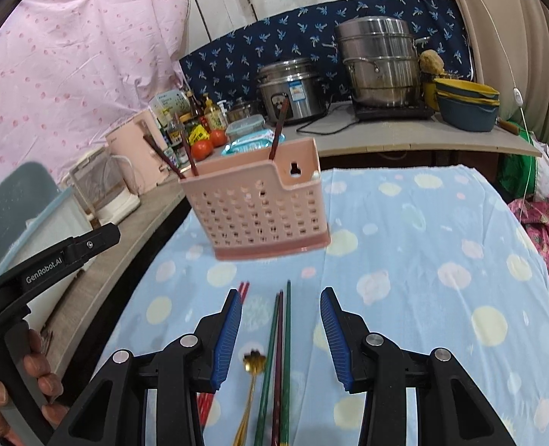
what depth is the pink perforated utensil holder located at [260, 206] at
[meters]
Around 0.303 m.
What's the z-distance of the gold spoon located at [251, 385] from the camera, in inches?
Estimated at 8.0 in.
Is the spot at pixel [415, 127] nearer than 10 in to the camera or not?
no
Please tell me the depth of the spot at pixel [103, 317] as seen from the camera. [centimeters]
Depth: 33.5 cm.
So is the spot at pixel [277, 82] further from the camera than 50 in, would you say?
no
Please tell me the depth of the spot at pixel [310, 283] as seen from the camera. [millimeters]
About 290 mm from the camera.
